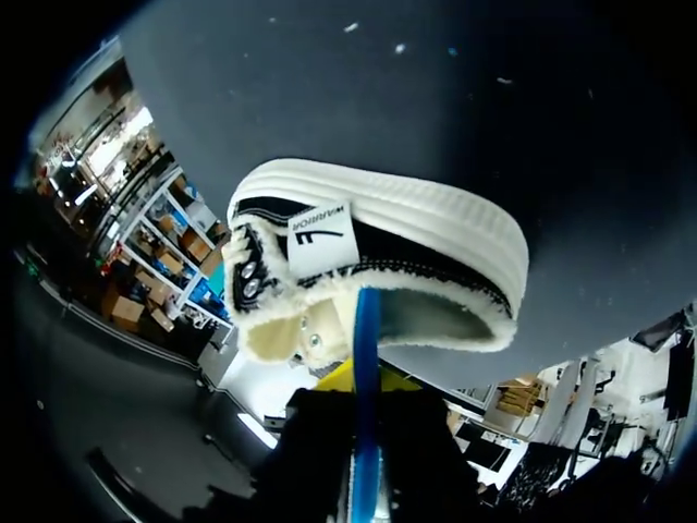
The nearer to the camera, of point (x=202, y=439) and the insole near (x=427, y=317), is the insole near (x=427, y=317).
The shoe near (x=436, y=234) has a depth from the camera of 90mm.
The z-distance from the camera to point (x=271, y=317) is 96mm.
The distance between the lens and point (x=367, y=426) is 73mm.
Point (x=268, y=379) sits 3251mm from the camera.
